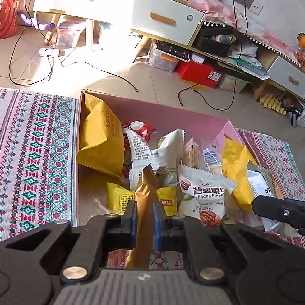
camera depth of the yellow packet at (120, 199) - 228 millimeters.
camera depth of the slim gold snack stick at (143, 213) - 139 millimeters.
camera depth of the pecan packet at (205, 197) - 250 millimeters.
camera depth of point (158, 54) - 1146 millimeters.
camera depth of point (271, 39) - 1109 millimeters.
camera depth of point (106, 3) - 862 millimeters.
